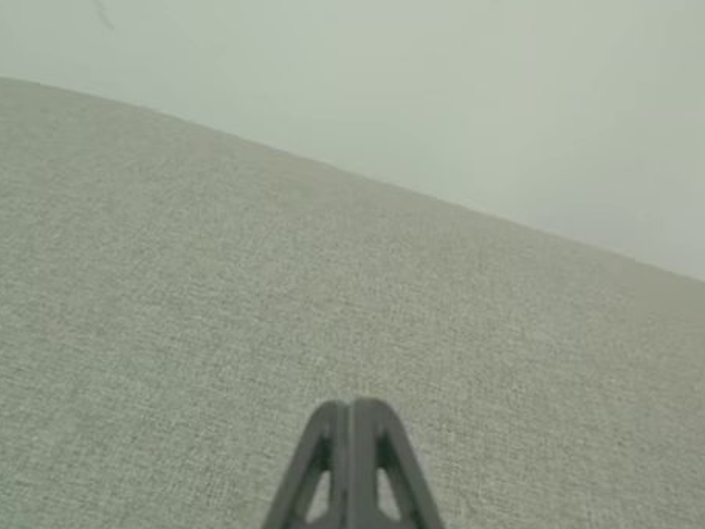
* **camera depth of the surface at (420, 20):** 0.61 m
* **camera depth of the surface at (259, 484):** 0.22 m
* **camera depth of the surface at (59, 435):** 0.22 m
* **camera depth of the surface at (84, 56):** 0.64 m
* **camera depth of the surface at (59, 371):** 0.24 m
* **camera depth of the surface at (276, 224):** 0.37 m
